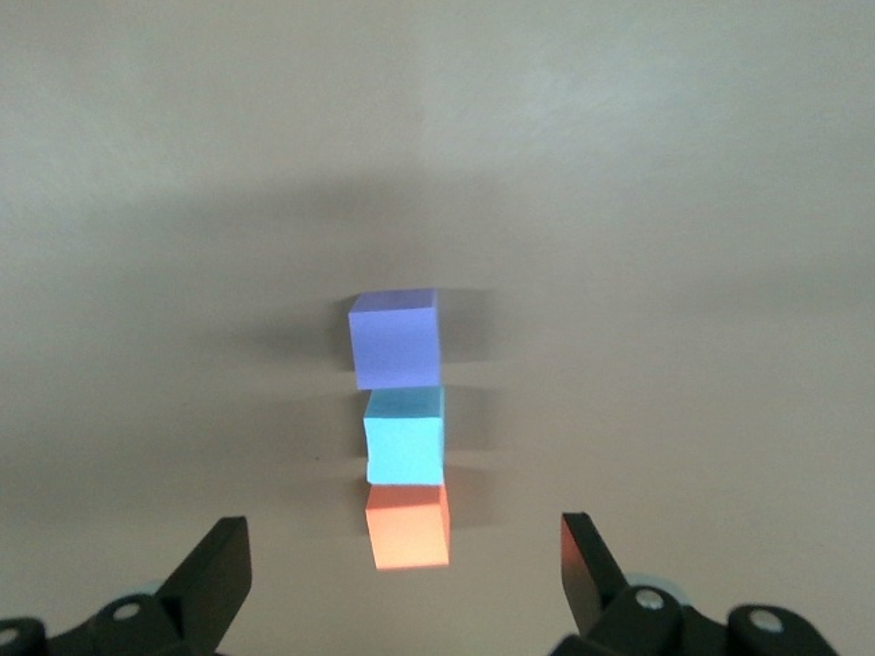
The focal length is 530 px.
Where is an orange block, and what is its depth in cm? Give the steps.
Location: (408, 515)
Endpoints: (369, 527), (449, 527)
Size in the image = 449 - 369 = 80 px
Actual size ≈ 6.5 cm
Depth = focal length · actual size / size in the image = 530 · 6.5 / 80 = 43.1 cm
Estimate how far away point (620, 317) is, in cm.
43.1
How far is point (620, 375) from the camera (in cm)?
44.8
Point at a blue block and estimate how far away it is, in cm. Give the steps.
Location: (402, 417)
Endpoints: (367, 435), (443, 435)
Size in the image = 443 - 367 = 76 px
Actual size ≈ 5.7 cm
Depth = focal length · actual size / size in the image = 530 · 5.7 / 76 = 39.8 cm
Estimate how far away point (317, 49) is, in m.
0.37
